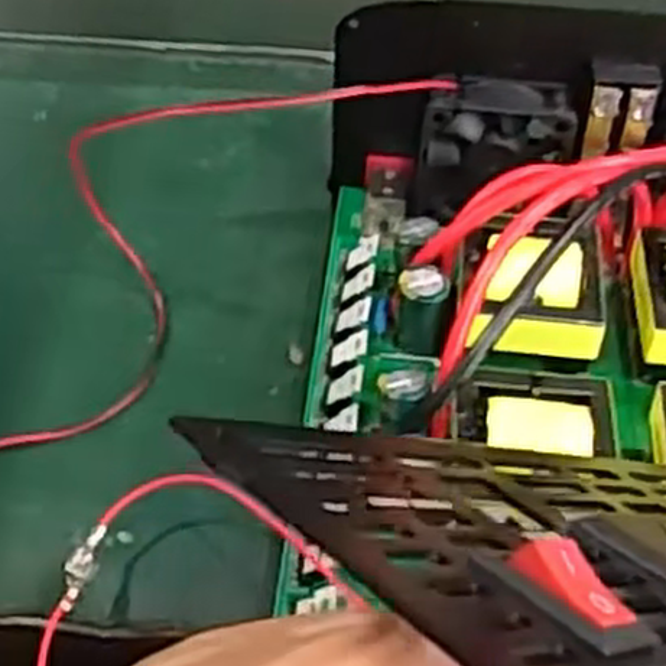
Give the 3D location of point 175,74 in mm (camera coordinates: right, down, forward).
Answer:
(-68, -112, 479)

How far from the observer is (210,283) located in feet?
1.303

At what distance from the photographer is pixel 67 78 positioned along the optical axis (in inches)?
18.76

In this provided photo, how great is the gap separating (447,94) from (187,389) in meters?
0.128

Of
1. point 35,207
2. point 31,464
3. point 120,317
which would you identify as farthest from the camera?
point 35,207

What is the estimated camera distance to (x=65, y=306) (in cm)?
38.8

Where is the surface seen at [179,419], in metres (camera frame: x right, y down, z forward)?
(-0.048, 0.027, 0.354)

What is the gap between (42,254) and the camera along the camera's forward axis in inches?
16.01

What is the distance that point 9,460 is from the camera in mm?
342

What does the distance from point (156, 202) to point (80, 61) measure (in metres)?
0.108

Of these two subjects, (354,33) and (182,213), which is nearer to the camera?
(354,33)

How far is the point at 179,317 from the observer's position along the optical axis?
0.388m

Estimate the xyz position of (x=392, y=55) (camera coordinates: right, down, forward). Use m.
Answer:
(0.020, -0.093, 0.372)

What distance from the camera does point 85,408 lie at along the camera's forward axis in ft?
1.163

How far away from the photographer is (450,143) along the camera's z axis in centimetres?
38.2

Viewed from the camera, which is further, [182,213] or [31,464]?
[182,213]

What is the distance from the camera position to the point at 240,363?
371 millimetres

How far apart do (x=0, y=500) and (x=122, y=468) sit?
0.118 ft

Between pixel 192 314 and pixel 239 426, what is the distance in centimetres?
5.5

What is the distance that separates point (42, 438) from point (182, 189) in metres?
0.123

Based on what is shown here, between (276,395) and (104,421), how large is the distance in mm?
55

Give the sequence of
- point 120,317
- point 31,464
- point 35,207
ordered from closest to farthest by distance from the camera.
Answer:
point 31,464 → point 120,317 → point 35,207

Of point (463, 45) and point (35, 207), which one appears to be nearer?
point (463, 45)
